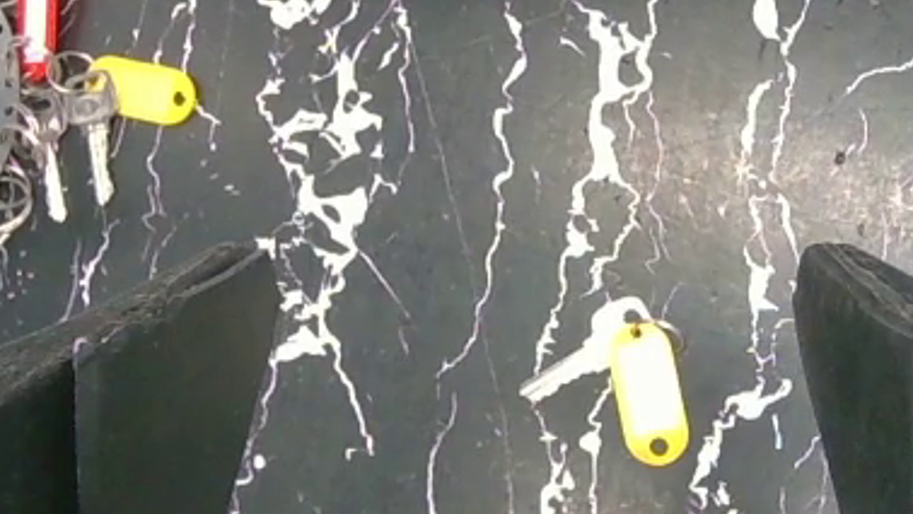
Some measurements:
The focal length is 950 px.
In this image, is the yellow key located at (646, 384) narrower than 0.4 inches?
no
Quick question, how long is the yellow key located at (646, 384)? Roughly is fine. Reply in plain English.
I'd put the yellow key located at (646, 384) at 2 inches.
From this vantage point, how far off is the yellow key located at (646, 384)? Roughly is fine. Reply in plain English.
13 inches from the camera.
